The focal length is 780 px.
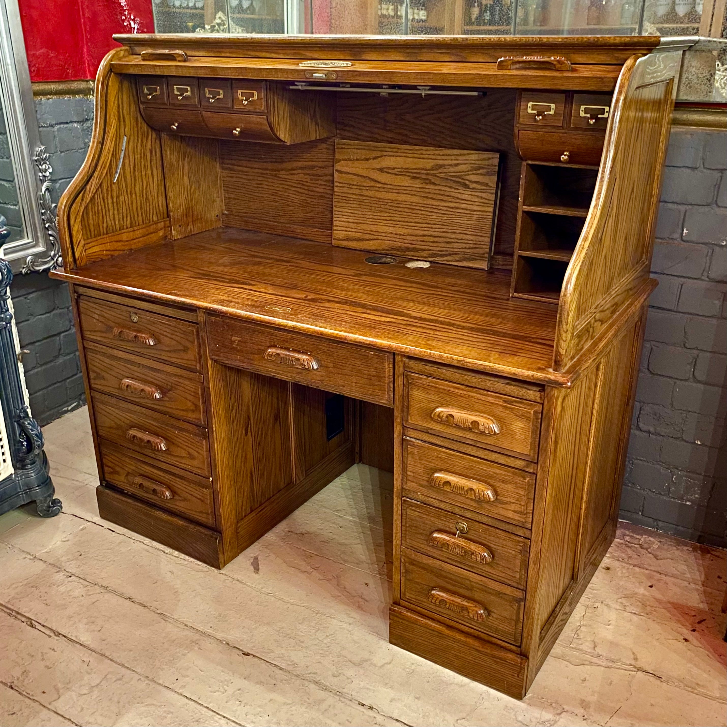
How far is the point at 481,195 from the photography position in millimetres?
2156

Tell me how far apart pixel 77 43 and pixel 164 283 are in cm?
132

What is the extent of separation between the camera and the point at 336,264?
89.4 inches

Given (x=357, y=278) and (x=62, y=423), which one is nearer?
(x=357, y=278)

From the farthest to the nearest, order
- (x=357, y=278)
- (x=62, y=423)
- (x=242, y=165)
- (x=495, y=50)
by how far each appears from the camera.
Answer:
1. (x=62, y=423)
2. (x=242, y=165)
3. (x=357, y=278)
4. (x=495, y=50)

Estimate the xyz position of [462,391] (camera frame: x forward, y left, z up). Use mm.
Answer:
(1682, -213, -60)

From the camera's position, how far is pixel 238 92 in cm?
211

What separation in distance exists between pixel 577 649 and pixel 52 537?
1631 mm

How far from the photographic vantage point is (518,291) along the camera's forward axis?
6.47 ft

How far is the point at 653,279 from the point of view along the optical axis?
2.12 metres

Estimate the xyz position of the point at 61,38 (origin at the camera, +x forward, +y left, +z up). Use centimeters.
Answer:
(282, 109, 118)

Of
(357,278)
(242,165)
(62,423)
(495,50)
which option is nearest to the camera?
(495,50)

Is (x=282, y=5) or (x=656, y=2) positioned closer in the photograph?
(x=656, y=2)

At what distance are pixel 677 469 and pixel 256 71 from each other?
1661 millimetres

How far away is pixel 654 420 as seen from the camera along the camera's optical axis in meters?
2.34

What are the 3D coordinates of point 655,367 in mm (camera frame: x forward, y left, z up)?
(2281, -856, -12)

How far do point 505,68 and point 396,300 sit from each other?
60 centimetres

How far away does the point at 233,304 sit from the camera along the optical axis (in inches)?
77.2

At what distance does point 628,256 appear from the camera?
6.16 feet

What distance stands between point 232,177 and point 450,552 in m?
1.46

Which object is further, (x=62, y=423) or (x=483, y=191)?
(x=62, y=423)

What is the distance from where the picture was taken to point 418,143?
2240mm

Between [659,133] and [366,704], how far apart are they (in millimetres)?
1539
